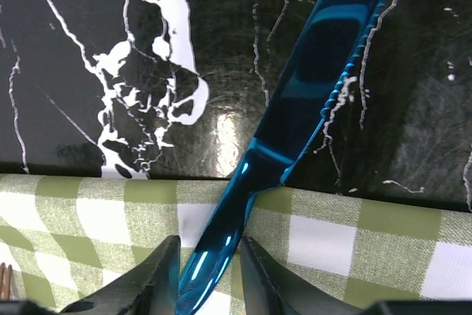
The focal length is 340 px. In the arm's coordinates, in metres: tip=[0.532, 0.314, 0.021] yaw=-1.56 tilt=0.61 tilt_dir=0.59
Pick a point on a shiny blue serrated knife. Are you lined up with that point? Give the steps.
Shiny blue serrated knife: pixel (333, 38)
Where the gripper would land if lowered straight down: (209, 244)
Offset right in the image: about 0.044 m
Offset up in the image: about 0.081 m
Image right, in the arm's axes = (cos(yaw), sin(yaw)) = (cos(-1.56), sin(-1.56)) = (0.011, -1.000)
Image up, in the arm's axes = (-sin(yaw), cos(yaw)) = (1.000, 0.011)
Move = offset right * image right + offset up * image up = 0.044 * (0.011, -1.000) + 0.081 * (1.000, 0.011) = (0.081, -0.043) m
Goal = tip + move = (0.532, 0.314) + (0.081, -0.043) = (0.613, 0.271) m
Distance to move = sqrt(0.081^2 + (-0.043)^2) = 0.092 m
Lined up (within 0.02 m)? 0.092 >= 0.02, so no
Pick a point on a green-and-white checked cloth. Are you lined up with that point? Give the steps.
Green-and-white checked cloth: pixel (69, 233)
Where the gripper would land if lowered straight down: (209, 244)
Offset right in the image: about -0.076 m
Offset up in the image: about -0.006 m, ignoring height (the point only appears above the landing spot because of the viewpoint)
Image right, in the arm's axes = (cos(yaw), sin(yaw)) = (cos(-1.56), sin(-1.56)) = (0.011, -1.000)
Image up, in the arm's axes = (-sin(yaw), cos(yaw)) = (1.000, 0.011)
Move = offset right * image right + offset up * image up = -0.076 * (0.011, -1.000) + (-0.006) * (1.000, 0.011) = (-0.007, 0.076) m
Goal = tip + move = (0.532, 0.314) + (-0.007, 0.076) = (0.525, 0.390) m
Distance to move = sqrt((-0.007)^2 + 0.076^2) = 0.076 m
Lined up (within 0.02 m)? 0.076 >= 0.02, so no
